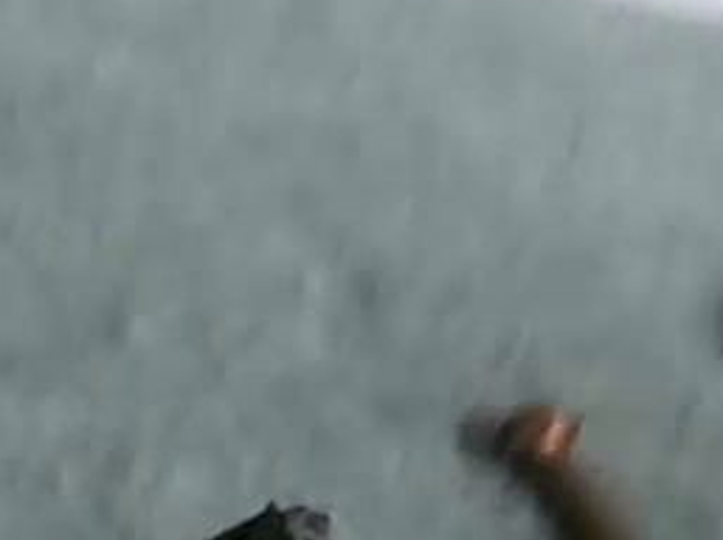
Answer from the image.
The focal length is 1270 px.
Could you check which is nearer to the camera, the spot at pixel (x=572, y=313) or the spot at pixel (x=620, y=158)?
spot at pixel (x=572, y=313)
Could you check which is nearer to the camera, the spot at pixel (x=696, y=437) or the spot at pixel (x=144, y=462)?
spot at pixel (x=144, y=462)
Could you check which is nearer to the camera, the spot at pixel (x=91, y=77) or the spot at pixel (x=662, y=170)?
spot at pixel (x=91, y=77)
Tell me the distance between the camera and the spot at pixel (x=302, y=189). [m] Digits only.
0.326
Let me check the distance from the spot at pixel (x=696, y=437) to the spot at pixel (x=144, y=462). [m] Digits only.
0.138
